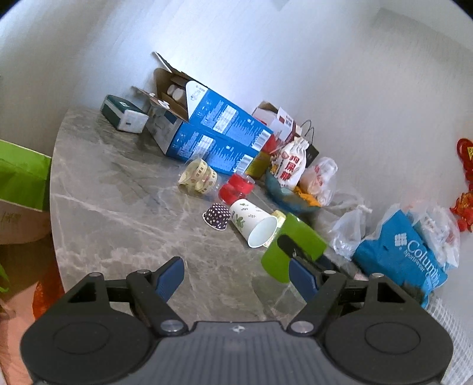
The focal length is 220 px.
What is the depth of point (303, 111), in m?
1.147
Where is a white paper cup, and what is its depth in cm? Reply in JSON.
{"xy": [252, 221], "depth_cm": 38.8}
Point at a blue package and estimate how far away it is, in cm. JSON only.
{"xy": [399, 254], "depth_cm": 61.2}
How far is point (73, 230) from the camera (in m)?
0.199
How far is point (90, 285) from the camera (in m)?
0.076
